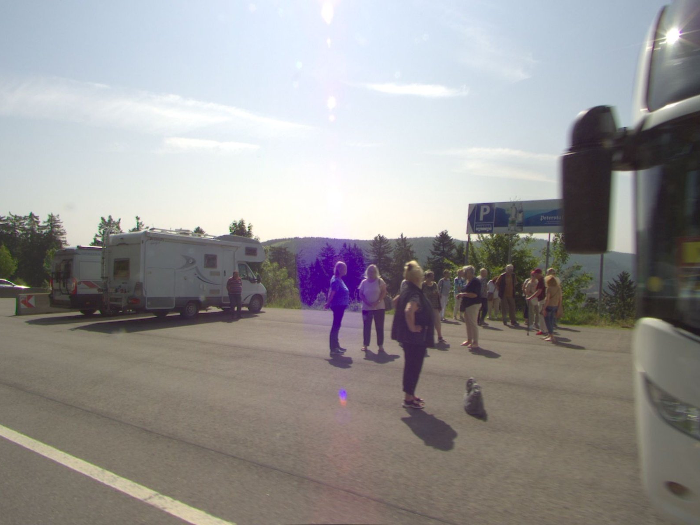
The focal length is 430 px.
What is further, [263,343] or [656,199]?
[263,343]

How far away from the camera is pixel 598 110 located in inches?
70.1

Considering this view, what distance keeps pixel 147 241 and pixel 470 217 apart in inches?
490

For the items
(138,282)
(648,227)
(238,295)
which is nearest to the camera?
(648,227)

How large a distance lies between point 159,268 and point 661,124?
46.2ft

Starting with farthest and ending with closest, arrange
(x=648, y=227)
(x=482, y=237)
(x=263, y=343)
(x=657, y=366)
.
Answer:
(x=482, y=237) → (x=263, y=343) → (x=657, y=366) → (x=648, y=227)

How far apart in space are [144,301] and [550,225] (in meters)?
14.5

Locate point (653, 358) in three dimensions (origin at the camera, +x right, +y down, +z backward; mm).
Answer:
(5530, 1698, -8019)

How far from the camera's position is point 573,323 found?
1429 centimetres

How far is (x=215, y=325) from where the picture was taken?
43.2 ft

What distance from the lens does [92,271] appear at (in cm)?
1534

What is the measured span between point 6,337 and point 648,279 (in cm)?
1289

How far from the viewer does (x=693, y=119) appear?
1.93 m

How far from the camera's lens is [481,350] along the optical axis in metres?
8.93

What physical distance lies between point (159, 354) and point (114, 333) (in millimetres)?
3929

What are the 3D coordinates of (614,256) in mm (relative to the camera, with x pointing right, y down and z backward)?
(1051, -24, -1753)

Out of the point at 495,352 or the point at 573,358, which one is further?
the point at 495,352

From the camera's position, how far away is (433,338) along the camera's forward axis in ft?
16.0

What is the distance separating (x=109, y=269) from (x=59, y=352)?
254 inches

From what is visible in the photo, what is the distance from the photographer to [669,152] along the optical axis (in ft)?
7.21

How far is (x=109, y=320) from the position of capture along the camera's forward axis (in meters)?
14.5

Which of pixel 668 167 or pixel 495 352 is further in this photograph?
pixel 495 352

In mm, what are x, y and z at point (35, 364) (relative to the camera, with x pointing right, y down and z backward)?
(-5418, 1685, -7164)
